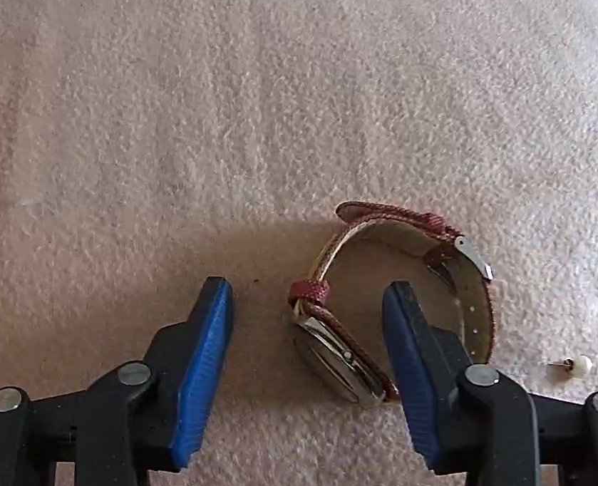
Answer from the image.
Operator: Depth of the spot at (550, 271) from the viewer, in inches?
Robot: 6 in
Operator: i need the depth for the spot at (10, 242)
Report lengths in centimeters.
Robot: 12 cm
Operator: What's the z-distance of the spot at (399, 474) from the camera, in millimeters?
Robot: 116 mm
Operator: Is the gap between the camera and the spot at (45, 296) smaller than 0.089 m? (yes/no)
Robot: No
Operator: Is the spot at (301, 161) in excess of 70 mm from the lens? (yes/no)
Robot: Yes
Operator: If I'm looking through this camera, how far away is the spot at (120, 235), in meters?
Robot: 0.13 m
